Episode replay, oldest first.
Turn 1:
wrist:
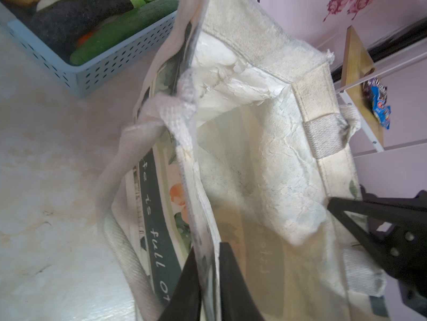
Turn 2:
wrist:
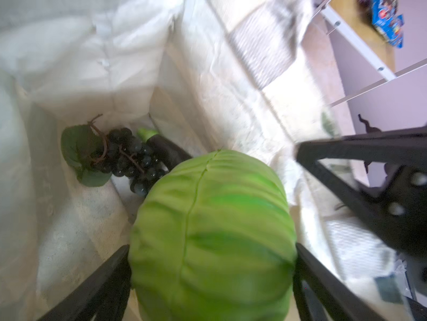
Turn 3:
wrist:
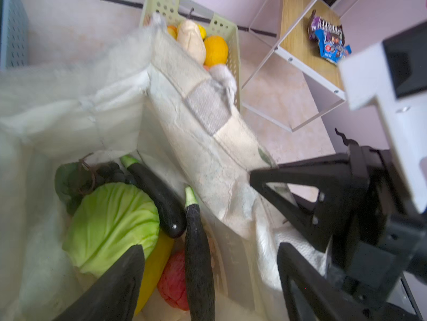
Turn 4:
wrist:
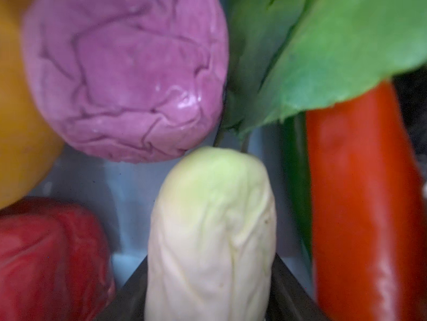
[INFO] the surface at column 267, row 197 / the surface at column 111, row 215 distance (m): 0.08
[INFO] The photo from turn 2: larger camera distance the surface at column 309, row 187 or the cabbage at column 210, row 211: surface at column 309, row 187
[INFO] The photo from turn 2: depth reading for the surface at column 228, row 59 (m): 0.12
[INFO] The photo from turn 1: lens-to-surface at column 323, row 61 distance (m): 0.15
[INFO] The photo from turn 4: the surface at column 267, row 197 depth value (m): 0.07
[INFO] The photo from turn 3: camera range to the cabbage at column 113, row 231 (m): 0.18
